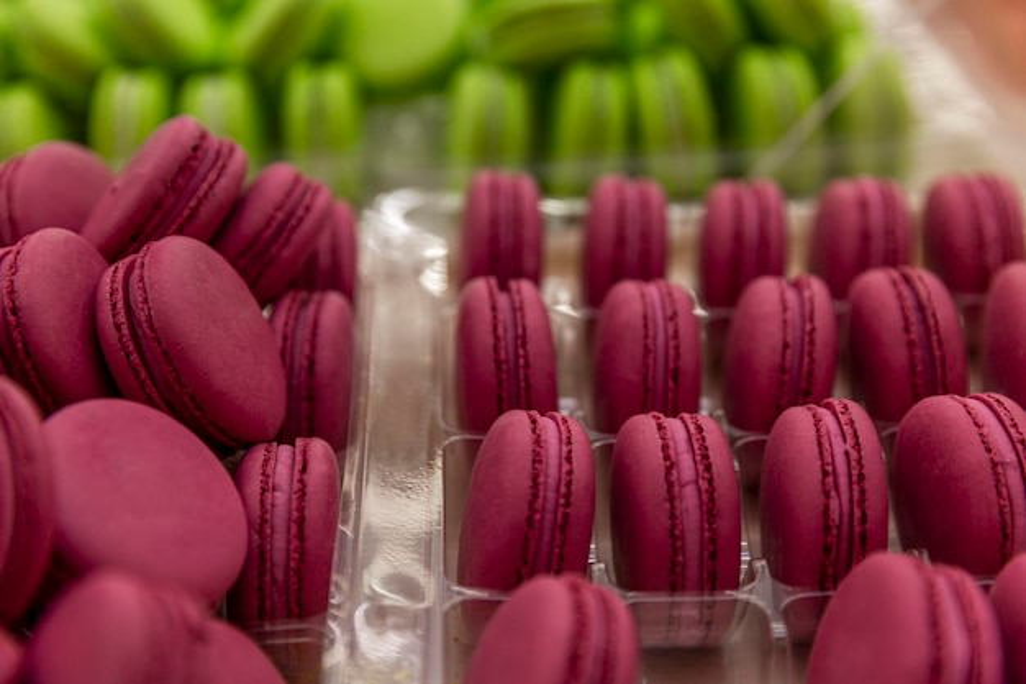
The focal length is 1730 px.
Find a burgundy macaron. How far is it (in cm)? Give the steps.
Location: (192, 342)
Edge pixels: (125, 258), (269, 438)
Apparent span = sqrt((269 - 125)**2 + (438 - 258)**2) = 231 px
True span ~ 4.7 cm
Depth = focal length * true span / apparent span = 1730 * 4.7 / 231 = 35.2 cm
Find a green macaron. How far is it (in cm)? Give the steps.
Location: (674, 122)
Edge pixels: (662, 53), (687, 196)
Apparent span = sqrt((687 - 662)**2 + (196 - 53)**2) = 145 px
True span ~ 4.5 cm
Depth = focal length * true span / apparent span = 1730 * 4.5 / 145 = 53.7 cm
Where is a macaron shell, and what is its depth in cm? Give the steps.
Location: (143, 499)
Edge pixels: (48, 419), (235, 578)
Apparent span = sqrt((235 - 48)**2 + (578 - 419)**2) = 245 px
True span ~ 4.5 cm
Depth = focal length * true span / apparent span = 1730 * 4.5 / 245 = 31.8 cm
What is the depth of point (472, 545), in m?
0.341
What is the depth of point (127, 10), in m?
0.519
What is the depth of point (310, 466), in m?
0.347
